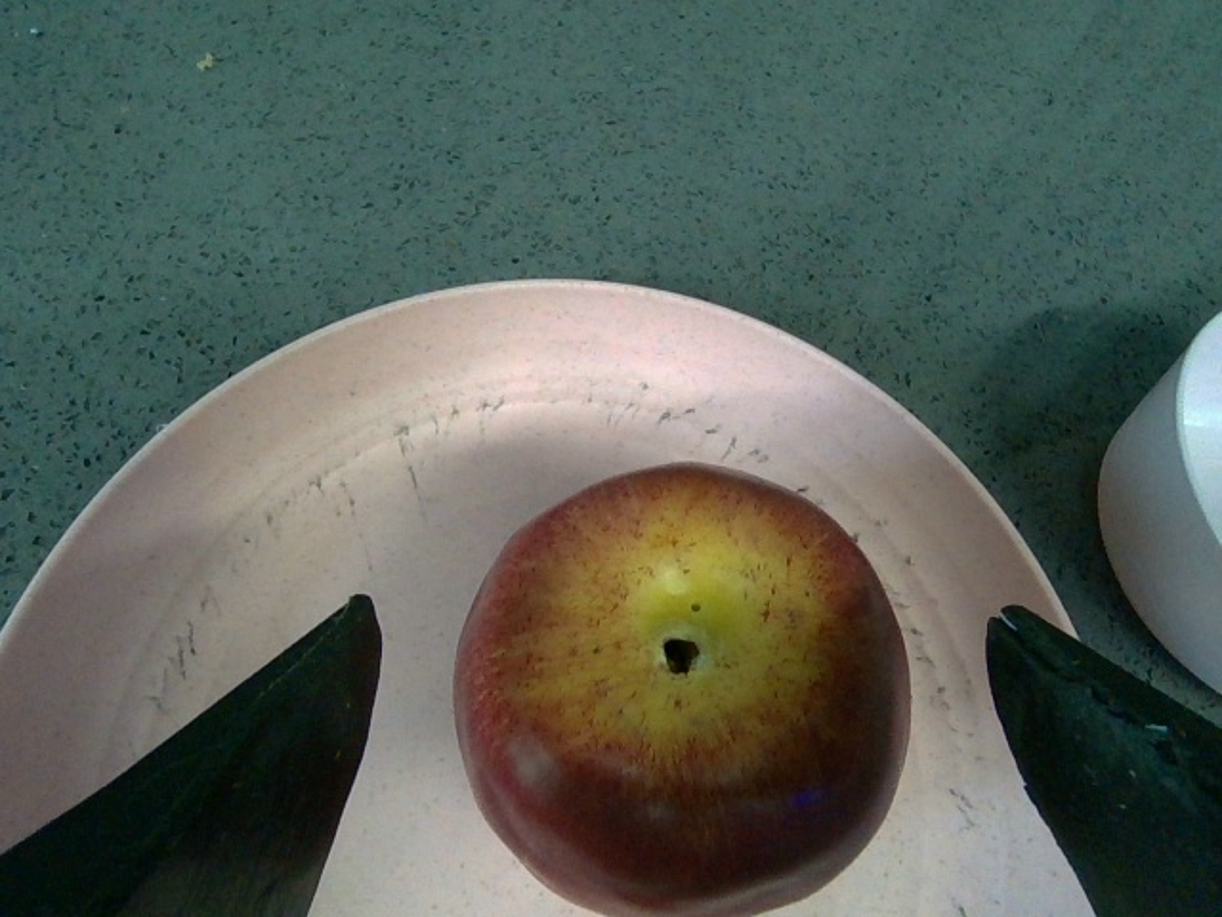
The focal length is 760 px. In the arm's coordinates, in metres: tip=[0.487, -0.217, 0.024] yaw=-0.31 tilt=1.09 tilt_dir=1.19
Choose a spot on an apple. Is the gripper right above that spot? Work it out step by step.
Apple: pixel (684, 698)
Spot straight below the gripper: (667, 643)
Error right in the picture ≈ 0.001 m
Error up in the picture ≈ -0.008 m
Picture right, in the arm's axes = (cos(yaw), sin(yaw)) = (cos(-0.31), sin(-0.31)) = (0.952, -0.305)
Picture up, in the arm's axes = (-sin(yaw), cos(yaw)) = (0.305, 0.952)
Move = error right * picture right + error up * picture up = 0.001 * (0.952, -0.305) + (-0.008) * (0.305, 0.952) = (-0.001, -0.008) m
Goal = tip + move = (0.487, -0.217) + (-0.001, -0.008) = (0.486, -0.225) m
Length of the move = sqrt((-0.001)^2 + (-0.008)^2) = 0.008 m
Lined up (within 0.02 m)? 0.008 < 0.02, so yes
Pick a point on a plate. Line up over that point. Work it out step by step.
Plate: pixel (375, 457)
Spot straight below the gripper: (667, 643)
Error right in the picture ≈ -0.058 m
Error up in the picture ≈ 0.066 m
Picture right, in the arm's axes = (cos(yaw), sin(yaw)) = (cos(-0.31), sin(-0.31)) = (0.952, -0.305)
Picture up, in the arm's axes = (-sin(yaw), cos(yaw)) = (0.305, 0.952)
Move = error right * picture right + error up * picture up = -0.058 * (0.952, -0.305) + 0.066 * (0.305, 0.952) = (-0.035, 0.081) m
Goal = tip + move = (0.487, -0.217) + (-0.035, 0.081) = (0.452, -0.136) m
Length of the move = sqrt((-0.035)^2 + 0.081^2) = 0.088 m
Lined up to begin with (within 0.02 m)? 0.088 >= 0.02, so no
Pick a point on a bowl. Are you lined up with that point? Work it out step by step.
Bowl: pixel (1159, 476)
Spot straight below the gripper: (667, 643)
Error right in the picture ≈ 0.124 m
Error up in the picture ≈ 0.058 m
Picture right, in the arm's axes = (cos(yaw), sin(yaw)) = (cos(-0.31), sin(-0.31)) = (0.952, -0.305)
Picture up, in the arm's axes = (-sin(yaw), cos(yaw)) = (0.305, 0.952)
Move = error right * picture right + error up * picture up = 0.124 * (0.952, -0.305) + 0.058 * (0.305, 0.952) = (0.136, 0.017) m
Goal = tip + move = (0.487, -0.217) + (0.136, 0.017) = (0.623, -0.200) m
Length of the move = sqrt(0.136^2 + 0.017^2) = 0.137 m
Lined up (within 0.02 m)? 0.137 >= 0.02, so no
